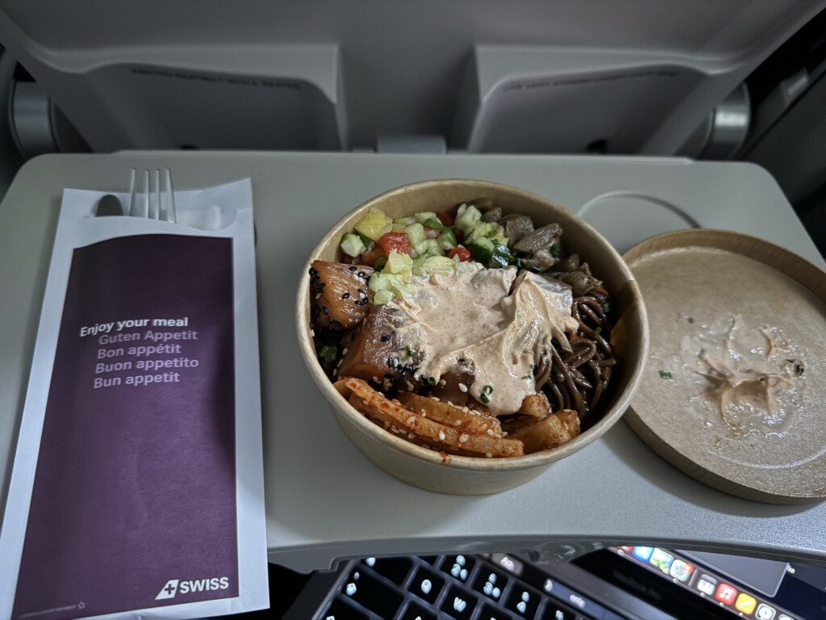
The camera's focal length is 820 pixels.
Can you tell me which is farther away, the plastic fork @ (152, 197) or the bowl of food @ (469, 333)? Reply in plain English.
Of the plastic fork @ (152, 197) and the bowl of food @ (469, 333), the one with the larger depth is the plastic fork.
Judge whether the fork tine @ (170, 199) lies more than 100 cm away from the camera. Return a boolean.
False
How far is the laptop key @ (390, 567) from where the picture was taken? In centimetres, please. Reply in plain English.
The laptop key @ (390, 567) sits 39.3 cm from the camera.
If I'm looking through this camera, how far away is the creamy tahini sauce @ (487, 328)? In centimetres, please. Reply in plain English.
The photo places the creamy tahini sauce @ (487, 328) at a depth of 35.8 cm.
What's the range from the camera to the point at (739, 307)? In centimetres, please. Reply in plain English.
Along the camera's viewing axis, the point at (739, 307) is 40.7 cm out.
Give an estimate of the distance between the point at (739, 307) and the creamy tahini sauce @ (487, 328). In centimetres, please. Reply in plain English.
The point at (739, 307) and the creamy tahini sauce @ (487, 328) sit about 13.8 cm from each other.
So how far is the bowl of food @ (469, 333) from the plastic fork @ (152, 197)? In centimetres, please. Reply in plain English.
distance from the bowl of food @ (469, 333) to the plastic fork @ (152, 197) is roughly 17.8 cm
